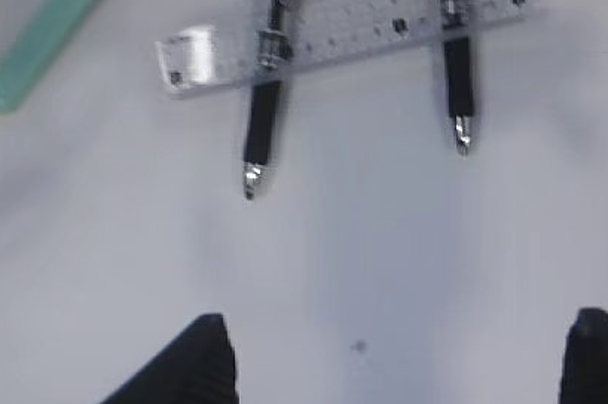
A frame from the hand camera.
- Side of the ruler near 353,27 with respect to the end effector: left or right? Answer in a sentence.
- Relative to the end effector, the ruler near 353,27 falls on the left.
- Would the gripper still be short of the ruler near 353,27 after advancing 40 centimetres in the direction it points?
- no
